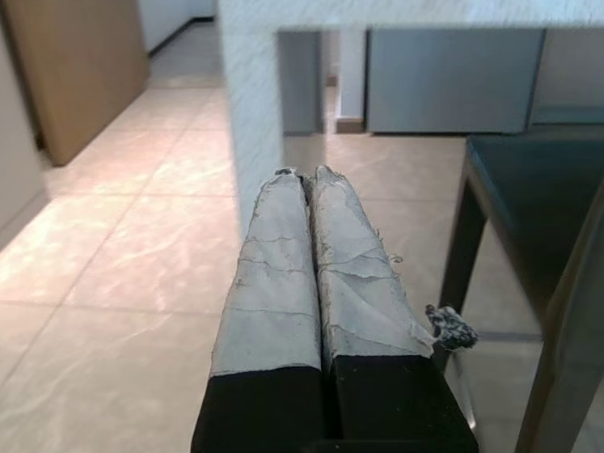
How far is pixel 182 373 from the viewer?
117.9 centimetres

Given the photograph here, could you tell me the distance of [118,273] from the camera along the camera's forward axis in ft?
4.887

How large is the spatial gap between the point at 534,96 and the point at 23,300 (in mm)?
2037

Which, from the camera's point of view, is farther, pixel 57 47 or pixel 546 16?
pixel 57 47

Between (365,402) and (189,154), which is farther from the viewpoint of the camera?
(189,154)

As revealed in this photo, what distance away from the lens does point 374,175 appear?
1.969 metres

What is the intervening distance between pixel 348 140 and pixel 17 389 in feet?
5.145

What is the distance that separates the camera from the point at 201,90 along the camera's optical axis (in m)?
2.785

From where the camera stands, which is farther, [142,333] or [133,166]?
[133,166]

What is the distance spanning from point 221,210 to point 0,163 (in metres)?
0.715

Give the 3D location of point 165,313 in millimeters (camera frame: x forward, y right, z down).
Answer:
(1344, -356, 225)

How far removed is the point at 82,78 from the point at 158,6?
62.24 inches

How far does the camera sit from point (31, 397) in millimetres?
1114

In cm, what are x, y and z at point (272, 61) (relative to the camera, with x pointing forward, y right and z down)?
(36.0, -2.0, -11.4)

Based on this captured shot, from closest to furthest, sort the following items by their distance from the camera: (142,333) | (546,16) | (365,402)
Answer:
(365,402) < (546,16) < (142,333)

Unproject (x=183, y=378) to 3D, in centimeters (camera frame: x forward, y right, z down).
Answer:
(116.5, -26.6, 34.0)

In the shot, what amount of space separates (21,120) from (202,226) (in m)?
0.698

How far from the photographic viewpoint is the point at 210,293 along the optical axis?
1.412 meters

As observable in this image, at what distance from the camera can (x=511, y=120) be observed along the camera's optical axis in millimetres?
2161

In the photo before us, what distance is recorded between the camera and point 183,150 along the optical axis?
7.053 feet

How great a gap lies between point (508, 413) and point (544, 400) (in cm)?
64.1

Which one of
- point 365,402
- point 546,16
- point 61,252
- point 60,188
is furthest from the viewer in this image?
point 60,188

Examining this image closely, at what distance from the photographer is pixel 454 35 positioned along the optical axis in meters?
1.997
